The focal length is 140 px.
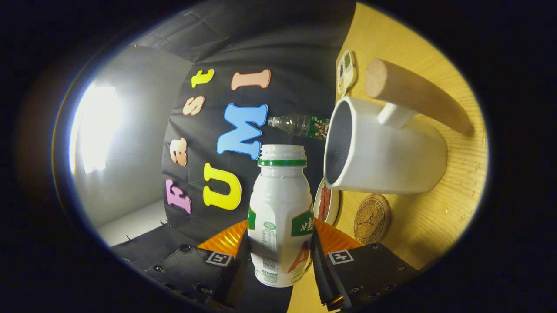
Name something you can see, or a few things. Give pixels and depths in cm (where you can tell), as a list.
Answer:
- white wooden-handled cup (387, 156)
- green neck ring (282, 163)
- pale wooden table (435, 226)
- round cork coaster (371, 218): 13.4 cm

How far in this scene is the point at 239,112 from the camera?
2.660 ft

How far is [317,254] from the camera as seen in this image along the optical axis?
0.253 feet

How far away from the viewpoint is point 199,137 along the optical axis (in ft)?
2.87

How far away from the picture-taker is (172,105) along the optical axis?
917 millimetres

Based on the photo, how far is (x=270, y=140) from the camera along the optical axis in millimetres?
792

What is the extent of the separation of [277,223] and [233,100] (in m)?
0.94

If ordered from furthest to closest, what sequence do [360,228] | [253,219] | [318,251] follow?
[360,228] > [253,219] > [318,251]

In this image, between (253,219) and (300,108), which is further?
(300,108)

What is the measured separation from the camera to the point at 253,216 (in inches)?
3.95

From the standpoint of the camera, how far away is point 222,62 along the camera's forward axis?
0.78 m

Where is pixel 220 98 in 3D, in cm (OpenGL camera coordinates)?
(-43.1, 50.6, -82.4)

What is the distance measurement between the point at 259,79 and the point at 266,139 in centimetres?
45.9

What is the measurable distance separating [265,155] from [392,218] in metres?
0.13

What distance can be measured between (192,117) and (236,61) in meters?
0.59

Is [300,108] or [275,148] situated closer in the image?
[275,148]

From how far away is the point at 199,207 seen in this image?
0.89 meters

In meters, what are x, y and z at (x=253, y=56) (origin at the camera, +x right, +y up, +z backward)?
(-0.206, 0.854, -0.724)
